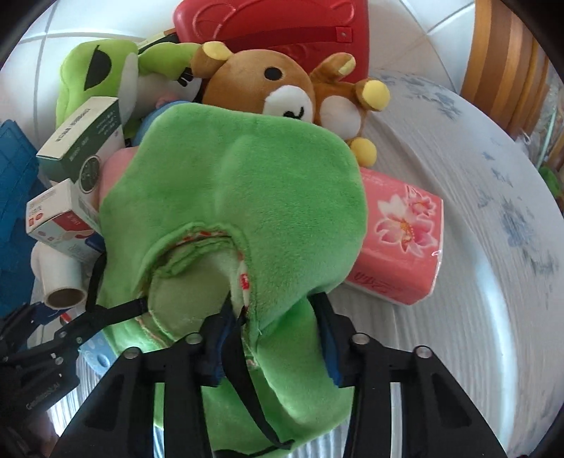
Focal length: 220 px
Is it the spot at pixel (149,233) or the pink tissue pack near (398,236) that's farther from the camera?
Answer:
The pink tissue pack near (398,236), by depth.
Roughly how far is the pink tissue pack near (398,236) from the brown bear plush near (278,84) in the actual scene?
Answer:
They're about 5.6 in apart.
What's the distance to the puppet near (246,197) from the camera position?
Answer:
It's about 3.6 in away.
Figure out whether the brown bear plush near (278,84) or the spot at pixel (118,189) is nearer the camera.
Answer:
Closer: the spot at pixel (118,189)
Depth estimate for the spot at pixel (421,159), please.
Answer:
It's about 8.1 in away.
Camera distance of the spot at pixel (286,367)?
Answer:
Its depth is about 3.5 in.
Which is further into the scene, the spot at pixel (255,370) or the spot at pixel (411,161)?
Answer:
The spot at pixel (411,161) is farther.
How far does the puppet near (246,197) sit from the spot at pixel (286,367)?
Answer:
approx 3.1 in
